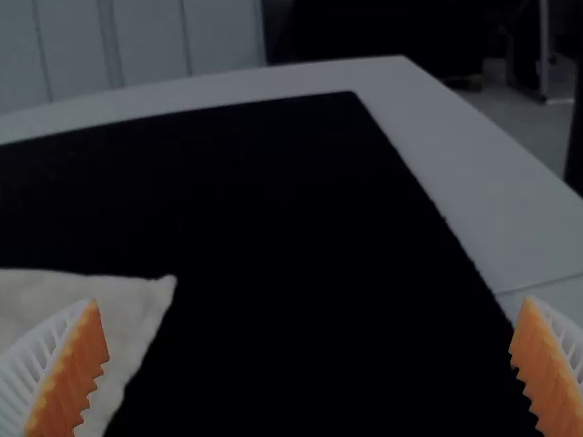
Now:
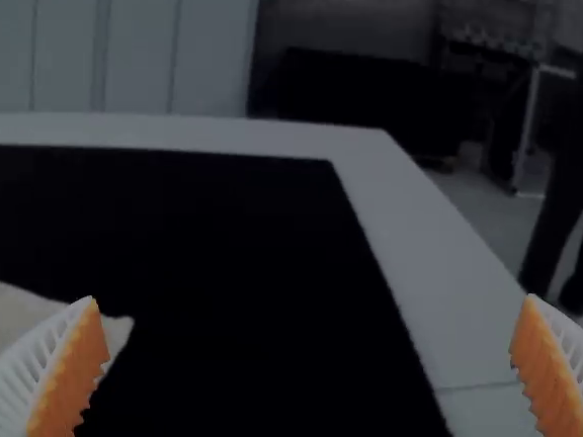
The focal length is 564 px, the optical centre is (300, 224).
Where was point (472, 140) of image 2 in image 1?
[493, 56]
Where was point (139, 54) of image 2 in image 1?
[149, 29]
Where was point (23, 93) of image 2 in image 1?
[40, 90]
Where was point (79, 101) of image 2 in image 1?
[98, 86]
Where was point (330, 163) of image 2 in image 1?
[354, 94]
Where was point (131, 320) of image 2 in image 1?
[173, 278]
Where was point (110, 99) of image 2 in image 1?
[129, 78]
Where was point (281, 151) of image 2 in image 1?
[304, 90]
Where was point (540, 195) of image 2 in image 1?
[570, 100]
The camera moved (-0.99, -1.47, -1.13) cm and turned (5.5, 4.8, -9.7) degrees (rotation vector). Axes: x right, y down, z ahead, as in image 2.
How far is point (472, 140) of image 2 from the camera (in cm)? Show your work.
Same point in image 1: (493, 56)
Lens distortion: too large to triangulate
Estimated depth ≈ 409.9 cm
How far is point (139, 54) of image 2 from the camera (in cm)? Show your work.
Same point in image 1: (149, 29)
Lens distortion: too large to triangulate
Estimated depth ≈ 320.1 cm
